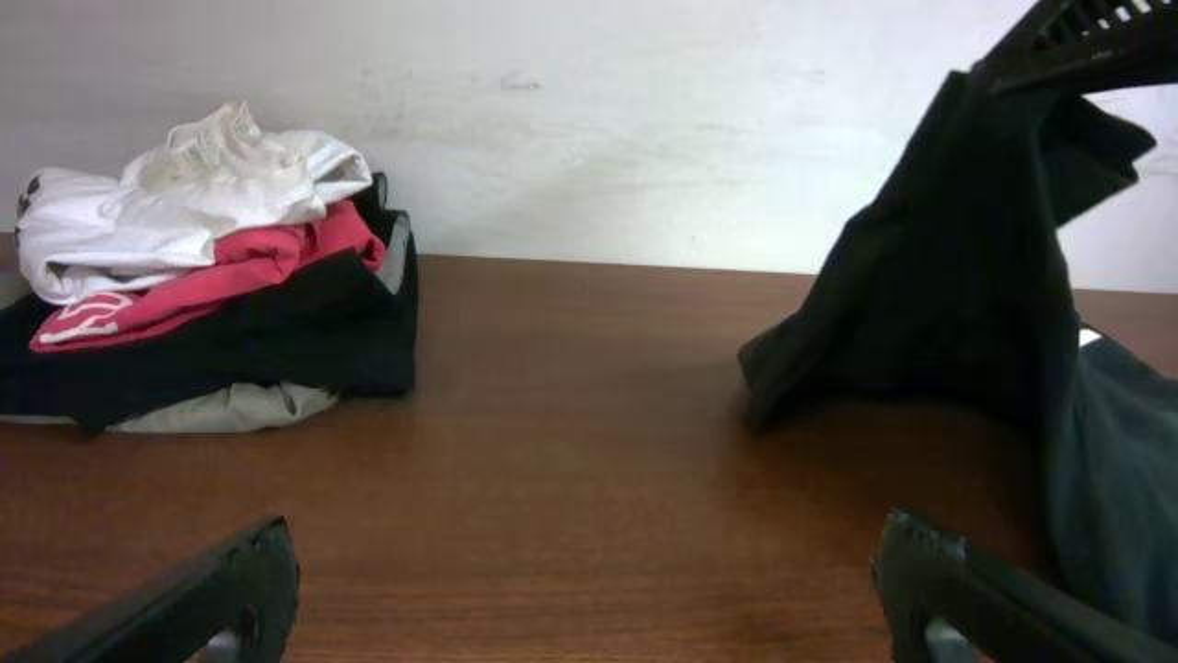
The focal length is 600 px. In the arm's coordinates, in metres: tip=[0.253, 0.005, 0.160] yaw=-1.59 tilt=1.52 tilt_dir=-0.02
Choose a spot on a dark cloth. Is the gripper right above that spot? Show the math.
Dark cloth: pixel (317, 332)
Going straight down, the gripper lands: below the picture
Gap right in the picture ~ -0.169 m
Gap up in the picture ~ 0.275 m
Picture right, in the arm's axes = (cos(yaw), sin(yaw)) = (cos(-1.59), sin(-1.59)) = (-0.019, -1.000)
Picture up, in the arm's axes = (-sin(yaw), cos(yaw)) = (1.000, -0.019)
Move = gap right * picture right + gap up * picture up = -0.169 * (-0.019, -1.000) + 0.275 * (1.000, -0.019) = (0.278, 0.164) m
Target = tip + move = (0.253, 0.005) + (0.278, 0.164) = (0.531, 0.169) m
Distance to move = sqrt(0.278**2 + 0.164**2) = 0.323 m
Lined up (within 0.02 m)? 0.323 >= 0.02, so no
